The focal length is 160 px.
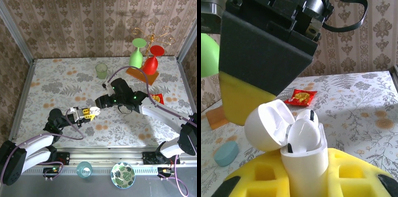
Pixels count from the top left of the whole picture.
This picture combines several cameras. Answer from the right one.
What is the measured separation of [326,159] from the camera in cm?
6.7

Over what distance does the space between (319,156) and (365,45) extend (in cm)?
69.9

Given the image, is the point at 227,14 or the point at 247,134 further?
the point at 227,14

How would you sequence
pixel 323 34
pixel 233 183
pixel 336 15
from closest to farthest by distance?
pixel 233 183 < pixel 336 15 < pixel 323 34

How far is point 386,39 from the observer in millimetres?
624

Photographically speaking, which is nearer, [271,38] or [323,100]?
[271,38]

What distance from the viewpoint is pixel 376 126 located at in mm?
360

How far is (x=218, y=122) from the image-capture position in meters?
0.509

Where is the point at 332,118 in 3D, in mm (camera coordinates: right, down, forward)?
(88, 55, 427)

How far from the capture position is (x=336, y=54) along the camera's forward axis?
717 mm

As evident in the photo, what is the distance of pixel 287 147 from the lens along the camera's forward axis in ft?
0.226

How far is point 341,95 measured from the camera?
527 mm

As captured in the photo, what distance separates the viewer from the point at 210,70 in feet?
1.295

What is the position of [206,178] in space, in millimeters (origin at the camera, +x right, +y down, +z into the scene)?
(-193, 167, 337)

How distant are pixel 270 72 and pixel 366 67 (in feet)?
2.276

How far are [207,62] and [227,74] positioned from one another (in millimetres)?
353

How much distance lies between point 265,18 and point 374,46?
664mm
